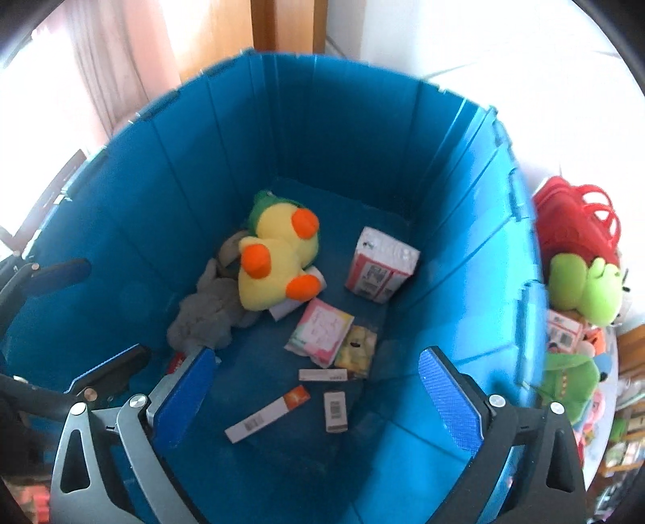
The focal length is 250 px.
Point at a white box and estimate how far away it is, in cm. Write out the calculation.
Pixel: (383, 263)
Endpoints: (353, 256), (406, 278)
Size in the image = √((406 - 353)² + (278 - 256)²) = 57 px
True size ≈ 7.6 cm
Distance = focal length × true size / size in the image = 250 × 7.6 / 57 = 33.3 cm
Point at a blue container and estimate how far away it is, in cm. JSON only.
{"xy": [381, 150], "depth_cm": 37.6}
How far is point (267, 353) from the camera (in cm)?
36.4
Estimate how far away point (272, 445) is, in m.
0.303
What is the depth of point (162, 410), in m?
0.062
